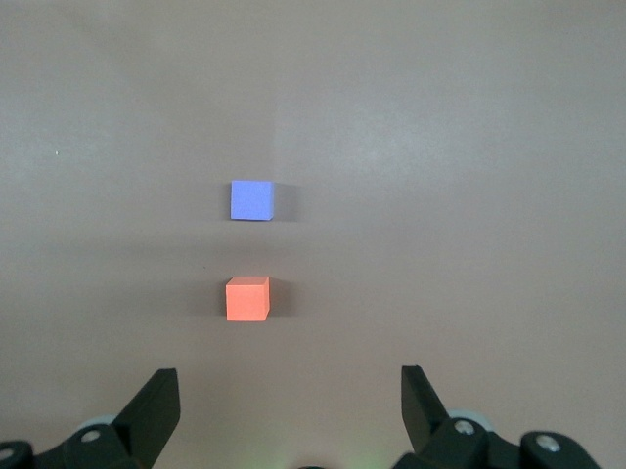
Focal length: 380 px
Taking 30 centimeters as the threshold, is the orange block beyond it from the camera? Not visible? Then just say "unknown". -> Yes
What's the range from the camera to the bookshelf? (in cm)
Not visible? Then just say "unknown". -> unknown
